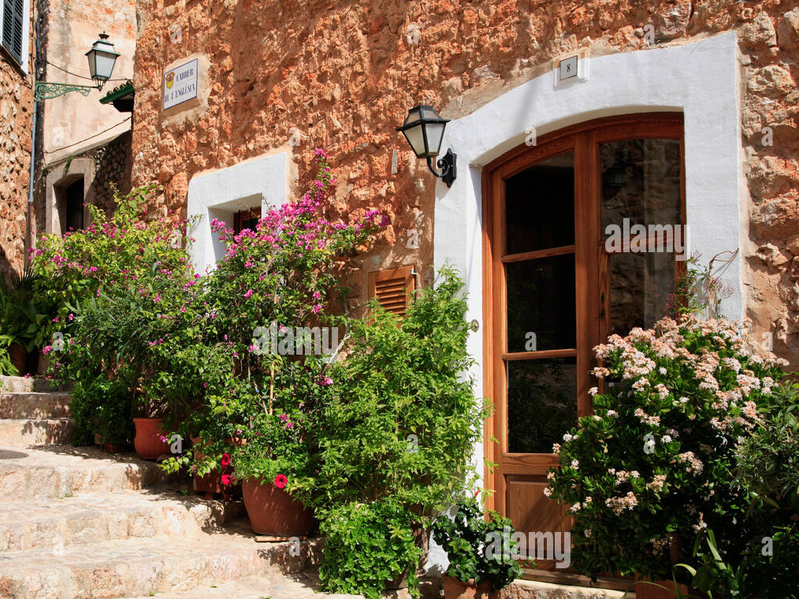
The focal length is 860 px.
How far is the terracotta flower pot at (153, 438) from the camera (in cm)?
669.1
